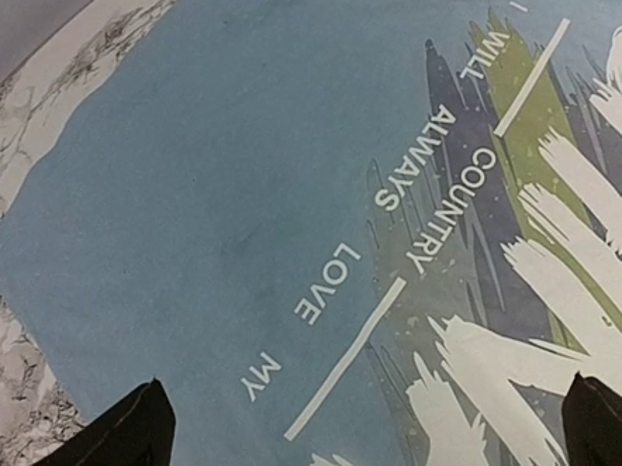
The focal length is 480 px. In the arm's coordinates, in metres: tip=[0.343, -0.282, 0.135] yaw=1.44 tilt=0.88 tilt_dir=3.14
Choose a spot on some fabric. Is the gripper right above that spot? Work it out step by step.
Fabric: pixel (443, 155)
Going straight down, the gripper lands at: (412, 393)
Offset right in the image ≈ 0.022 m
Offset up in the image ≈ 0.119 m
Image right, in the arm's axes = (cos(yaw), sin(yaw)) = (cos(1.44), sin(1.44)) = (0.130, 0.991)
Image up, in the arm's axes = (-sin(yaw), cos(yaw)) = (-0.991, 0.130)
Move = offset right · image right + offset up · image up = 0.022 · (0.130, 0.991) + 0.119 · (-0.991, 0.130) = (-0.115, 0.037) m
Target = tip + move = (0.343, -0.282) + (-0.115, 0.037) = (0.228, -0.245) m
Distance to move = √((-0.115)² + 0.037²) = 0.121 m
Lined up (within 0.02 m)? 0.121 ≥ 0.02, so no
